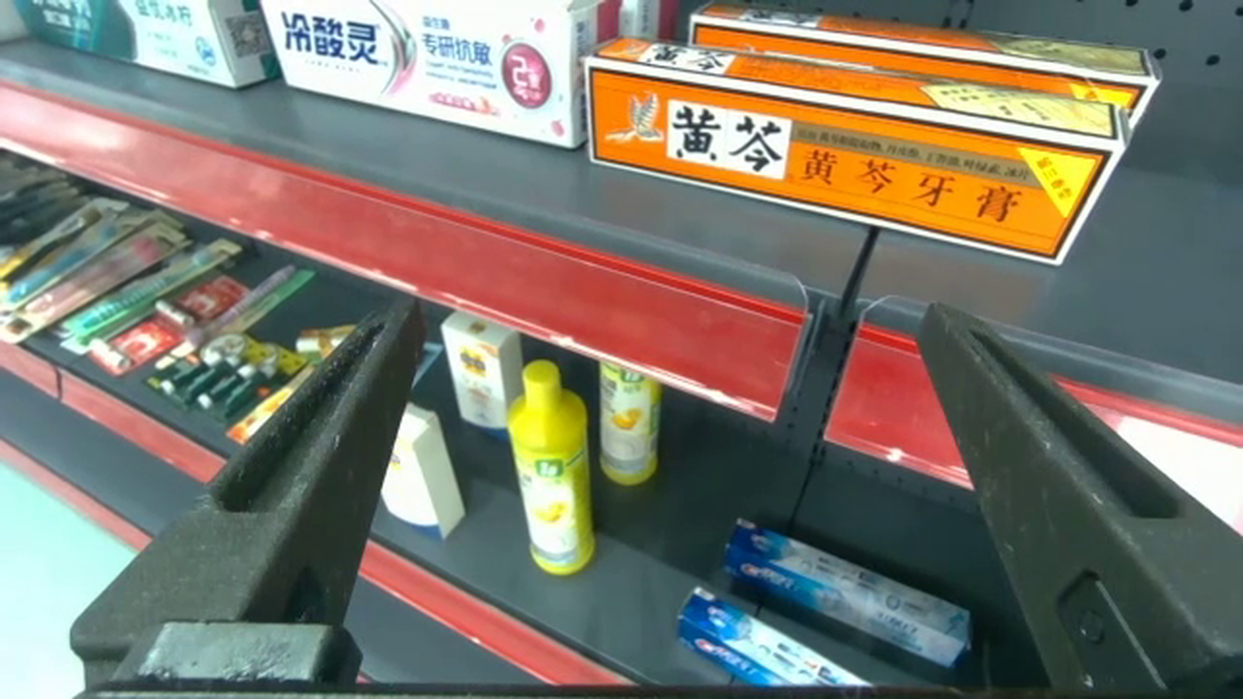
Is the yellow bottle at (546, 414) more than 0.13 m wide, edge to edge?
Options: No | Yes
No
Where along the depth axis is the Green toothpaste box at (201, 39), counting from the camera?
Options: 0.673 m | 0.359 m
0.359 m
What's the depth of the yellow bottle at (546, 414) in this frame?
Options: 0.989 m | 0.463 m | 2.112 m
0.463 m
